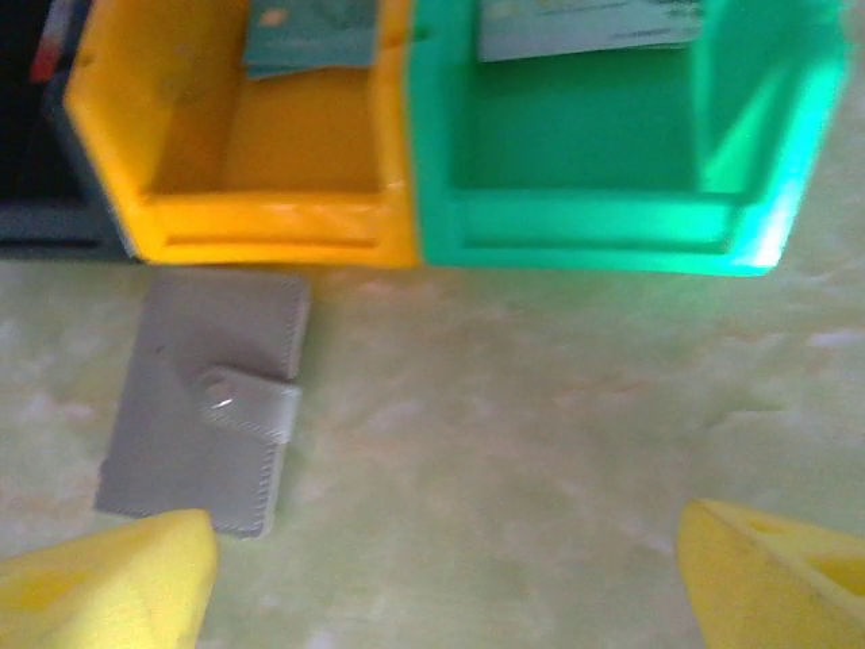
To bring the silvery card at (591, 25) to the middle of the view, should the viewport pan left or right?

Right

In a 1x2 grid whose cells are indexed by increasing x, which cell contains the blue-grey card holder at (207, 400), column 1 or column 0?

Column 0

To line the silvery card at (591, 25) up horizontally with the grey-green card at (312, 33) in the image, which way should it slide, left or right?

Left

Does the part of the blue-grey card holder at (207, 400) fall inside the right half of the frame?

No

